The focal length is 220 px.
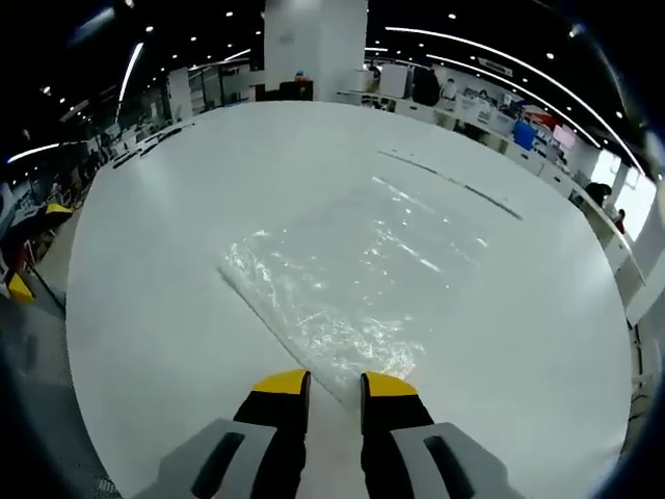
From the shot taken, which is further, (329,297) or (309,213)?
(309,213)

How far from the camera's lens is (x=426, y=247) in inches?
8.04

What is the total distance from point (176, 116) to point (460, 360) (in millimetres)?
6758

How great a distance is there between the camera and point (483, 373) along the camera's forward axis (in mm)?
121

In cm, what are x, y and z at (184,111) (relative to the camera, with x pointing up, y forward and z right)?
(413.2, 363.2, -391.8)

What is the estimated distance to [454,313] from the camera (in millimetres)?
156

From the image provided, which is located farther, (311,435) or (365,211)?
(365,211)

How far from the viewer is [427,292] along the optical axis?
0.556ft

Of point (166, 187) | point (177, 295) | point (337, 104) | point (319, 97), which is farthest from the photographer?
point (319, 97)

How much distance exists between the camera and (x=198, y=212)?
0.235 m

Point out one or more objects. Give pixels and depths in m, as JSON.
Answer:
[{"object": "plain white table", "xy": [156, 260], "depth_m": 0.181}, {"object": "zip bag", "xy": [349, 276], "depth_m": 0.178}]

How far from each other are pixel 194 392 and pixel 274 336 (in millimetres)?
72

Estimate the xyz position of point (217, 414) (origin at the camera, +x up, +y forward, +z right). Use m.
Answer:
(-0.092, 0.101, -0.073)

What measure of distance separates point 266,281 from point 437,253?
6.39 inches

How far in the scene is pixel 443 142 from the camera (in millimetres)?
515

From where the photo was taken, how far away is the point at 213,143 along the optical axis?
1.450 ft

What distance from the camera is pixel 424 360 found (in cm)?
13.2

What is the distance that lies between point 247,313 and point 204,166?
347mm
